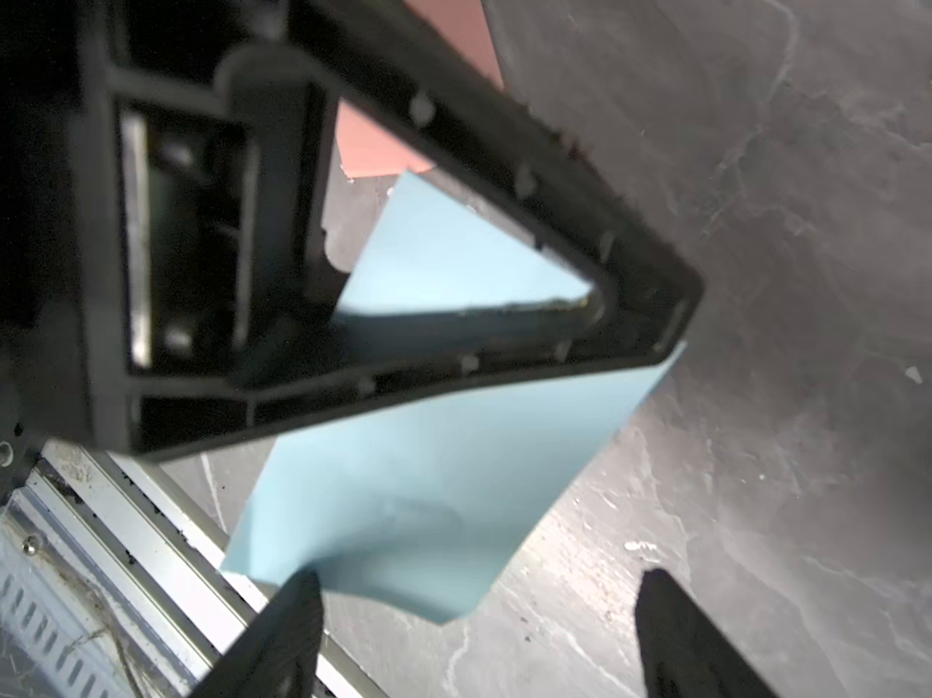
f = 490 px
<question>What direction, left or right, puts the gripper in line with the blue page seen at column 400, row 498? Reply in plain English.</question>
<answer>Relative to the end effector, the blue page seen at column 400, row 498 falls on the left.</answer>
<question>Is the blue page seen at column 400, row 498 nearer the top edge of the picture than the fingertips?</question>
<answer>Yes.</answer>
